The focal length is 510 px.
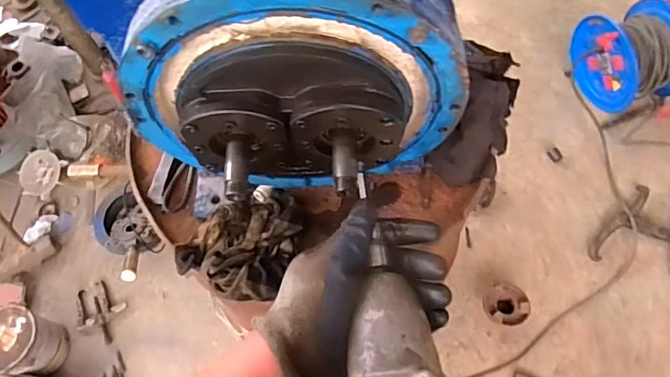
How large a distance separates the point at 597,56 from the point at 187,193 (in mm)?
1489

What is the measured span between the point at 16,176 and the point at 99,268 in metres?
0.479

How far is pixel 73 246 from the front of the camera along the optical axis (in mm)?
1702

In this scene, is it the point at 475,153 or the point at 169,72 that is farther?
the point at 475,153

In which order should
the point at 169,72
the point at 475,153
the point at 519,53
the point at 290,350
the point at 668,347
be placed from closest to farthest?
the point at 290,350 → the point at 169,72 → the point at 475,153 → the point at 668,347 → the point at 519,53

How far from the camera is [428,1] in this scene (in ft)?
1.422

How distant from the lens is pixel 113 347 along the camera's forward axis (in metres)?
1.537

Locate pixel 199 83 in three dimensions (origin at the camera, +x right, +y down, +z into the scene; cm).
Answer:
(-13.2, -10.1, 47.6)

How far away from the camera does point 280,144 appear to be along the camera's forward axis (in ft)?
1.746

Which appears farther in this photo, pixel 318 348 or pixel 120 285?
pixel 120 285

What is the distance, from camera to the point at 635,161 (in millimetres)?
1778

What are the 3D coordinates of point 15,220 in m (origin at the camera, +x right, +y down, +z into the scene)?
(-1.141, 0.118, 1.727)

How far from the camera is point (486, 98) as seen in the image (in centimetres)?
73.2

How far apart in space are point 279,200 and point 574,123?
56.77 inches

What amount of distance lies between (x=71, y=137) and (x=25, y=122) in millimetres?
155

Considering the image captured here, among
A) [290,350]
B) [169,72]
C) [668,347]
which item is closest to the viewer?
[290,350]

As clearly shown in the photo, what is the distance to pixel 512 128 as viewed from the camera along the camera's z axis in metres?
1.811

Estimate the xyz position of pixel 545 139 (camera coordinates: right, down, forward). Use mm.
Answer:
(708, -171, 1806)

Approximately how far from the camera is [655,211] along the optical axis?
1722 millimetres

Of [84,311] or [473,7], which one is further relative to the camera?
[473,7]

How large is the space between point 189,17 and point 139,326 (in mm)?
1376

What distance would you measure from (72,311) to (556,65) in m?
1.902

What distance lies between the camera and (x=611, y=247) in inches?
64.56
